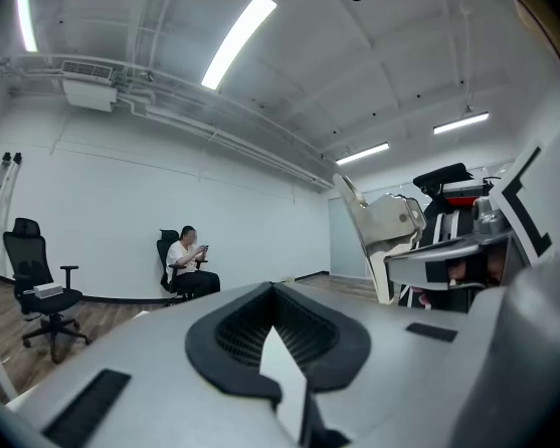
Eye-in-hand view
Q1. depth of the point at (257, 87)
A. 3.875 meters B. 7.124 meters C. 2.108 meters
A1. C.

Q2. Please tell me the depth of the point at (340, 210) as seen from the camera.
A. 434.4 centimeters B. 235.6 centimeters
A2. A.

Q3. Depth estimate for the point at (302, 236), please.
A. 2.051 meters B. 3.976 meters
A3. B.

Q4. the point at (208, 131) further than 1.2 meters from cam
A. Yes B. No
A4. A.

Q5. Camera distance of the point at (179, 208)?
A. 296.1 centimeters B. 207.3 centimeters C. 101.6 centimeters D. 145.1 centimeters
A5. B.

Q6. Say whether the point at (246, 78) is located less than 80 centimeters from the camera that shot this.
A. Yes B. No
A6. B.

